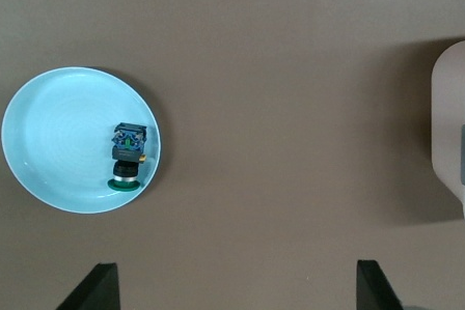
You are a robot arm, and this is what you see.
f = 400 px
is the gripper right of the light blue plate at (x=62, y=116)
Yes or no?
Yes

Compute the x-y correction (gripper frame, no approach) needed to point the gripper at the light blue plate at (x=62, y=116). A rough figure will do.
Left by 24 cm, up by 3 cm

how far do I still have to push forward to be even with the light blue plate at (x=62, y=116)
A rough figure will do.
33 cm

